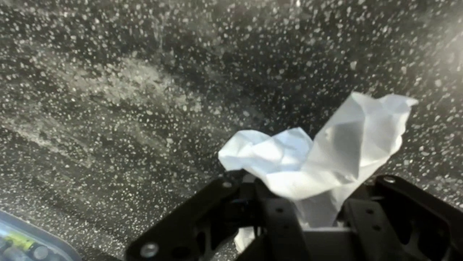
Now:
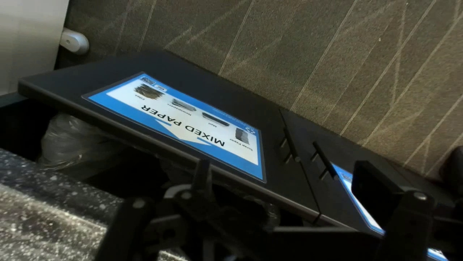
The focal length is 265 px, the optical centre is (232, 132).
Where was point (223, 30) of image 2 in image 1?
out of view
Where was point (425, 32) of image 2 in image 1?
out of view
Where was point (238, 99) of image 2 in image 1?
out of view
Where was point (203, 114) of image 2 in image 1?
out of view
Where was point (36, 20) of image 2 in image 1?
out of view
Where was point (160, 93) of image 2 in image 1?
out of view
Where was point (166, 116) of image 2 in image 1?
out of view
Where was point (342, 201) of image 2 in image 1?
out of view
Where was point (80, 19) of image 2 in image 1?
out of view
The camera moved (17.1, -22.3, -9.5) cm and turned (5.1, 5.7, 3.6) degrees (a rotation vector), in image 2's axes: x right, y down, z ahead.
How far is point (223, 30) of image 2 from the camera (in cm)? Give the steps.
Match in image 1: out of view, so can't triangulate
Depth by eye ≈ 92.0 cm
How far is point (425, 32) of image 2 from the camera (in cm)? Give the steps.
Match in image 1: out of view, so can't triangulate
Depth by eye ≈ 88.5 cm
